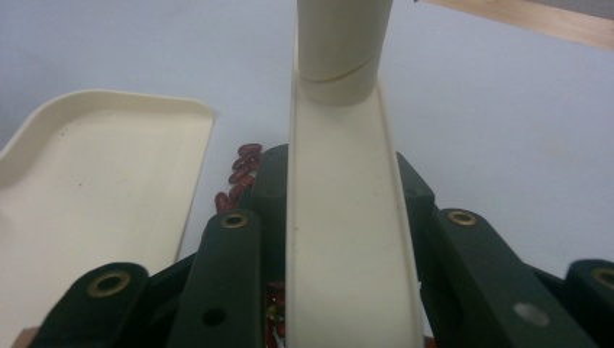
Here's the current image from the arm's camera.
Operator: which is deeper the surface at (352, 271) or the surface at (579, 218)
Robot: surface at (579, 218)
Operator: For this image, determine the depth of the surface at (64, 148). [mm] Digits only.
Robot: 216
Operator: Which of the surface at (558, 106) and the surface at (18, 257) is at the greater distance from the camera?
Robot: surface at (558, 106)
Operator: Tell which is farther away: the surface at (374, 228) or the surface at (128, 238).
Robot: surface at (128, 238)
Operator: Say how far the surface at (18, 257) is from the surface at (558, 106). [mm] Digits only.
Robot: 356
